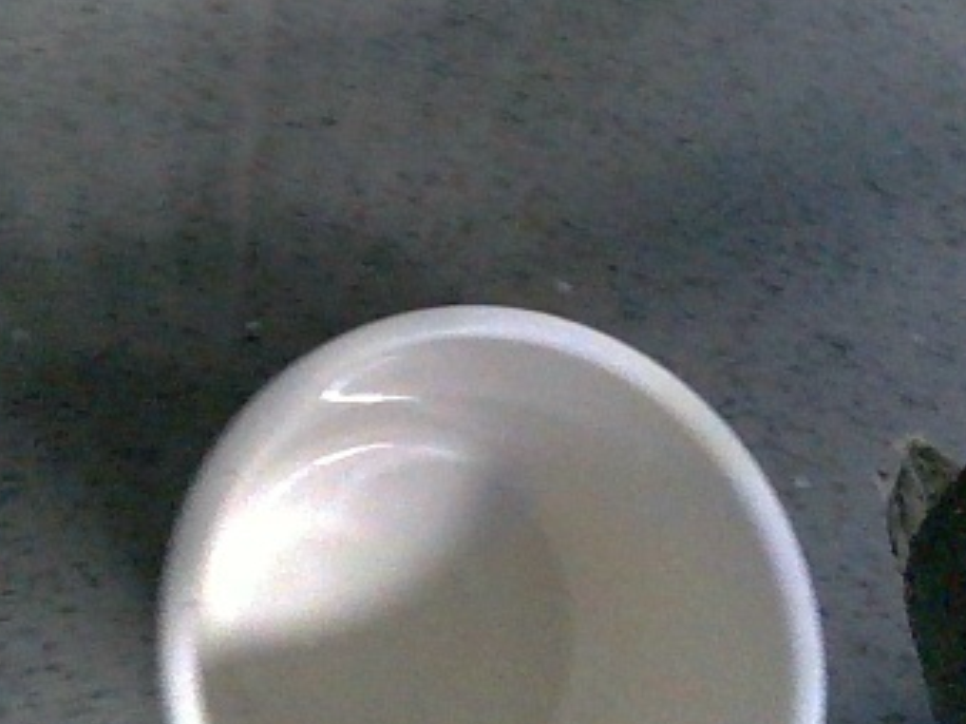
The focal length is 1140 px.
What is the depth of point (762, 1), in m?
0.300
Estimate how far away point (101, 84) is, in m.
0.267
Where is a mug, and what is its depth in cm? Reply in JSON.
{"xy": [494, 654], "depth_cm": 22.5}
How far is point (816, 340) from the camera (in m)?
0.263
